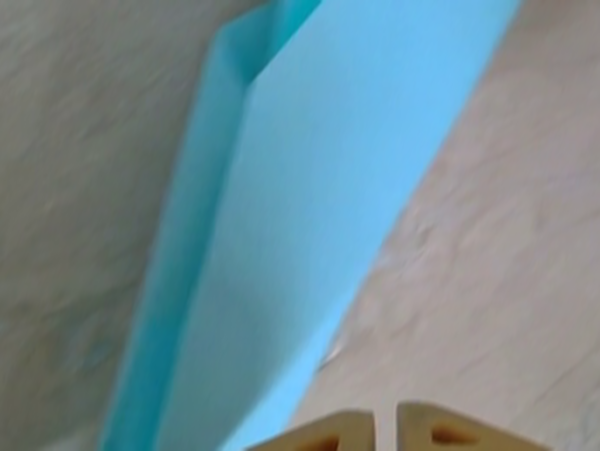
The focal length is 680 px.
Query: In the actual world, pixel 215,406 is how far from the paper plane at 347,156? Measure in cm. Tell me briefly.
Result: About 4.8 cm, straight-line.
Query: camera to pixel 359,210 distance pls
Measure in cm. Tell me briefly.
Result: Estimated at 12.4 cm.
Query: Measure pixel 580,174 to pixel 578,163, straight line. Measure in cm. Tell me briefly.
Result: About 0.4 cm apart.
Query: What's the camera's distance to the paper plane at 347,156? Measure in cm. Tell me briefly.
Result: About 11.9 cm.
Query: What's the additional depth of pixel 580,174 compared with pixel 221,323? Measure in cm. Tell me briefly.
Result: Something like 5.9 cm.
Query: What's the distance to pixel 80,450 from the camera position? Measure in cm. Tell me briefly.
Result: 10.4 cm or so.
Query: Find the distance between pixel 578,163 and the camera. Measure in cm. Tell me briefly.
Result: The depth is 16.9 cm.
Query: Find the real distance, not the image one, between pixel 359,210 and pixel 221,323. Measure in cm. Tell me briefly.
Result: roughly 3.2 cm
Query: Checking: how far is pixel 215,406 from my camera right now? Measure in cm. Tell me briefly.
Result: 11.6 cm, roughly.
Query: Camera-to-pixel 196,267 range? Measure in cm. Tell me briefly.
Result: Roughly 10.7 cm.
